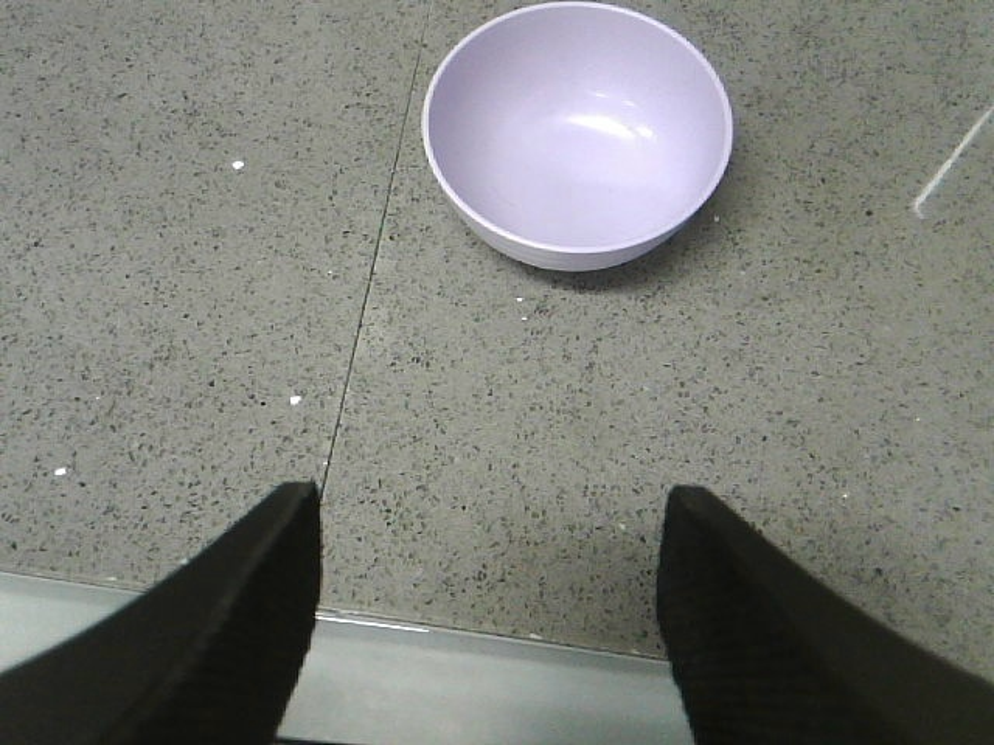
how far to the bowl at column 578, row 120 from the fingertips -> roughly 11.8 inches
